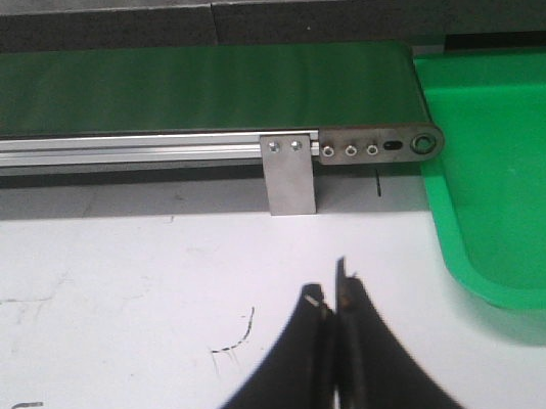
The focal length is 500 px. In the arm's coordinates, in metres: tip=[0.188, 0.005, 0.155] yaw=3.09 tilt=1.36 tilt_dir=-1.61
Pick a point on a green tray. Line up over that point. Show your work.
Green tray: at (542, 164)
Where the gripper would land: below the image
Gap right in the image ~ 0.162 m
Gap up in the image ~ 0.266 m
Image right, in the arm's axes = (cos(yaw), sin(yaw)) = (cos(3.09), sin(3.09)) = (-0.999, 0.052)
Image up, in the arm's axes = (-sin(yaw), cos(yaw)) = (-0.052, -0.999)
Move = gap right * image right + gap up * image up = 0.162 * (-0.999, 0.052) + 0.266 * (-0.052, -0.999) = (-0.176, -0.257) m
New position = tip + move = (0.188, 0.005) + (-0.176, -0.257) = (0.012, -0.252) m
Length of the move = sqrt((-0.176)**2 + (-0.257)**2) = 0.311 m
Lined up before the move (within 0.02 m)? 0.311 >= 0.02, so no
